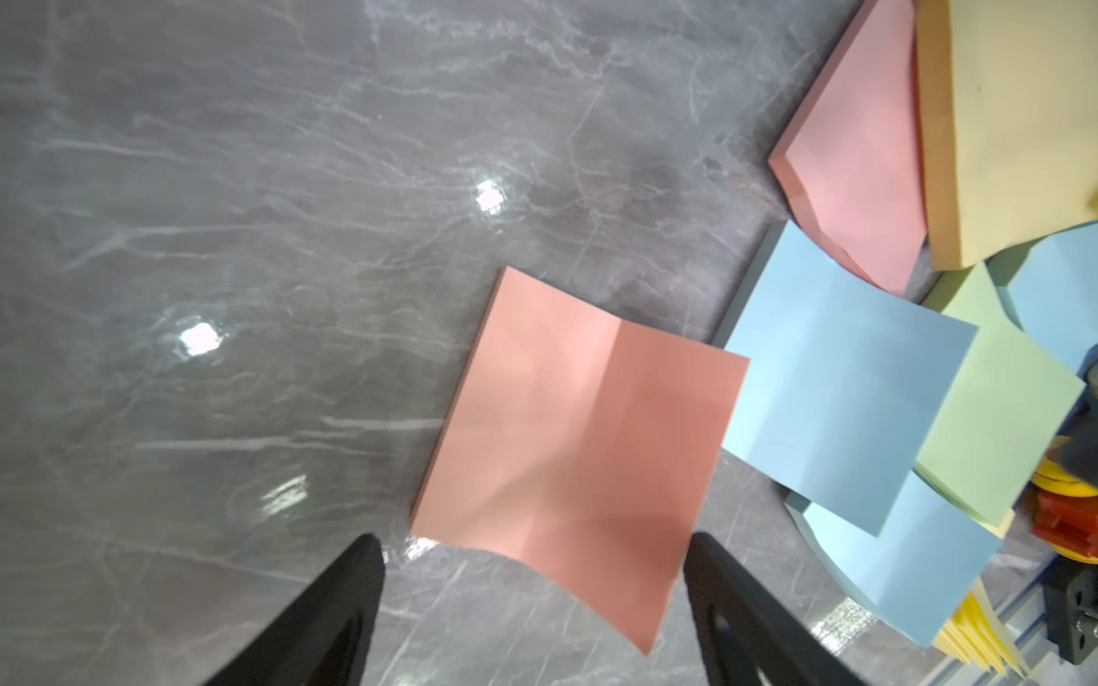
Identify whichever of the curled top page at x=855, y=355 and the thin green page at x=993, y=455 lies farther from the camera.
thin green page
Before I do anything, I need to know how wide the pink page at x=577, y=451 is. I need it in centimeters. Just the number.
7.1
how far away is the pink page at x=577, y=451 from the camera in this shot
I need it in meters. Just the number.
0.119
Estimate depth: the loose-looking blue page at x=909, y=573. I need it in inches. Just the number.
6.2
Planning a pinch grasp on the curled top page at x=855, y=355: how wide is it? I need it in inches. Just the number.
3.0
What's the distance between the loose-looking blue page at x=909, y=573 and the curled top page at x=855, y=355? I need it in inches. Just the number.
3.7
